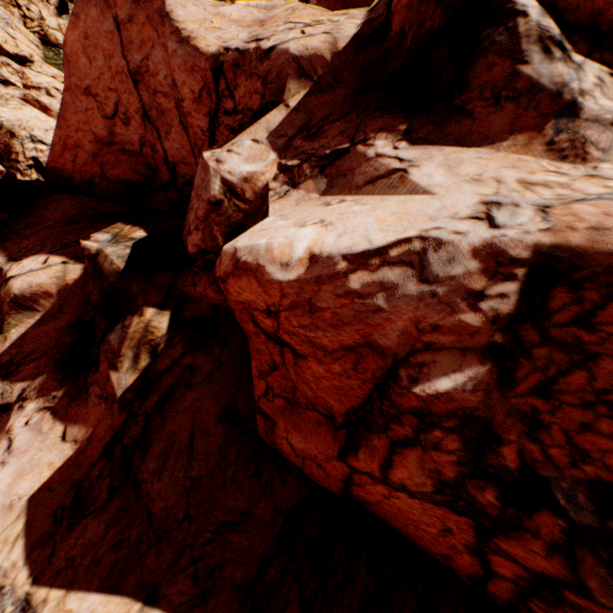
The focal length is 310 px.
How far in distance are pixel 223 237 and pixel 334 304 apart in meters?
6.35

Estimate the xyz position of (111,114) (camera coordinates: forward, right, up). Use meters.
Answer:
(18.97, -12.06, 11.89)

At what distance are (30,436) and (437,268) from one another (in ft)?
45.4

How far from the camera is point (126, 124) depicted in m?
18.9

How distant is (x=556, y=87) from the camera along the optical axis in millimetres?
8523

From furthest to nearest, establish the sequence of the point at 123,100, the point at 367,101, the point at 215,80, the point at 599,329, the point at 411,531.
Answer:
the point at 123,100 > the point at 215,80 > the point at 367,101 > the point at 411,531 > the point at 599,329

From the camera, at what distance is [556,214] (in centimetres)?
623

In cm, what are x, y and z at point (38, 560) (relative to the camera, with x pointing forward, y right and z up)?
(760, -664, -630)

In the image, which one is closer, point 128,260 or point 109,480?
point 109,480

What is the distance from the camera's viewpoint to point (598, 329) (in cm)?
487

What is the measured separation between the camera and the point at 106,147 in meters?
20.1

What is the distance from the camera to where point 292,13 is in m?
14.6

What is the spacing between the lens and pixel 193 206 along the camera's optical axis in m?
11.6

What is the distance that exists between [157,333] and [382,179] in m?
9.02

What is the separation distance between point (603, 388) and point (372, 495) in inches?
200

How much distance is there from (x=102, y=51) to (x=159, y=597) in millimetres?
24981

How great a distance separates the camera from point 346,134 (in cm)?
1095

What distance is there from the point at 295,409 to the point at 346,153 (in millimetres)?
8508

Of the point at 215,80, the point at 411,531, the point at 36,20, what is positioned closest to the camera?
the point at 411,531

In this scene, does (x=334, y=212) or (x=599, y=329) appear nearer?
(x=599, y=329)

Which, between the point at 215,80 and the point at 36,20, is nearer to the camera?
the point at 215,80

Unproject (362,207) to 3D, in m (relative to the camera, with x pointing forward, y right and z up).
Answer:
(8.23, 1.50, 2.66)

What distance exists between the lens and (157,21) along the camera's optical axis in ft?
52.3
